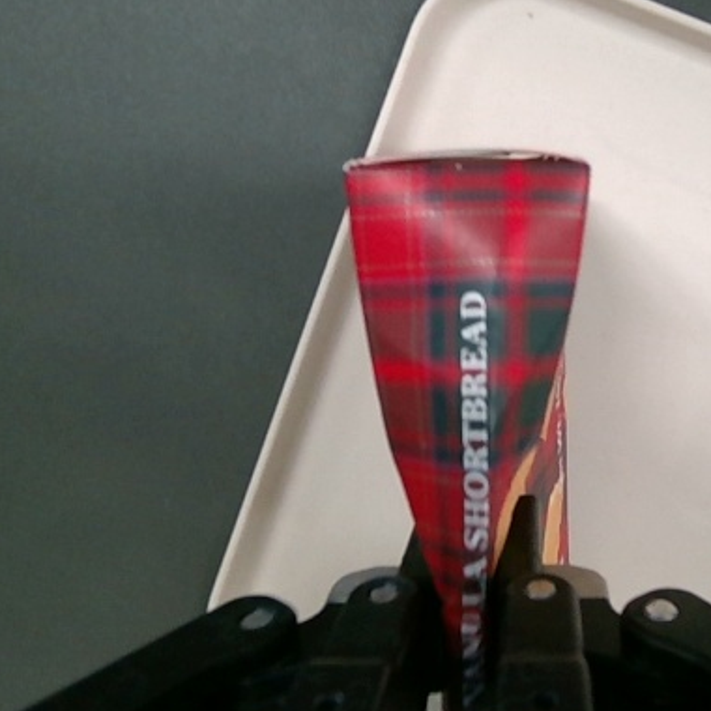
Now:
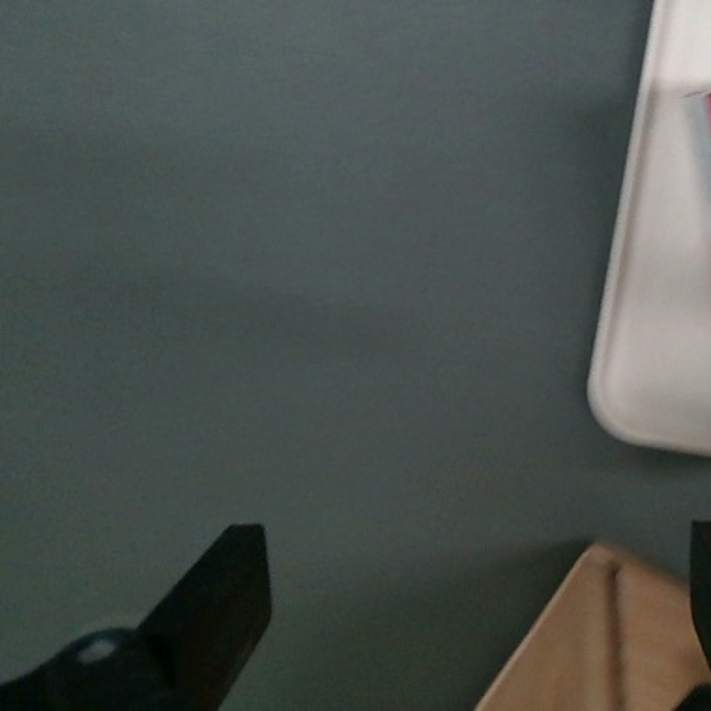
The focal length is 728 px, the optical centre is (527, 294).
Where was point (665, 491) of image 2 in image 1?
out of view
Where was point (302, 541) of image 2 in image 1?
out of view
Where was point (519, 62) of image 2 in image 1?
[196, 74]
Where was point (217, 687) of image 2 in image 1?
on the gripper
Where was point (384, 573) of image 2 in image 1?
out of view
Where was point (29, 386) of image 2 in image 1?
out of view
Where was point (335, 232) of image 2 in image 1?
out of view
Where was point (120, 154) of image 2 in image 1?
out of view
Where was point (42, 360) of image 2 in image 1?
out of view
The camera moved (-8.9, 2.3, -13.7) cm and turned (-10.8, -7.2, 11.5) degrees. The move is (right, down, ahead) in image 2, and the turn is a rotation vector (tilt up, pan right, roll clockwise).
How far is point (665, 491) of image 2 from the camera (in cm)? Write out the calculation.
Same point in image 1: out of view, so can't triangulate
Depth by eye ~ 42.1 cm
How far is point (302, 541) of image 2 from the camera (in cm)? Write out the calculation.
Same point in image 1: out of view, so can't triangulate
Depth by eye ~ 45.5 cm
